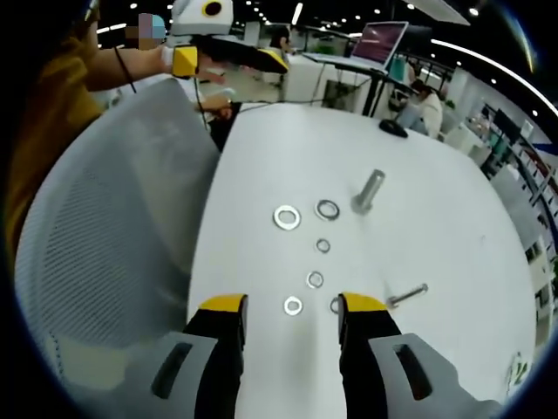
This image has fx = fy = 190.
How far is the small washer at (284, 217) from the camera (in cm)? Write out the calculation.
Physical size ≈ 3.4 cm
Edges: (273, 217), (300, 217)
Apparent size = 300 - 273 = 27 px
Distance from the camera = focal length * physical size / apparent size = 190 * 3.4 / 27 = 23.9 cm
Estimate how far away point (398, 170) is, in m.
0.338
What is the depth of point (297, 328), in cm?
15.4
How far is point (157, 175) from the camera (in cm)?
18.1
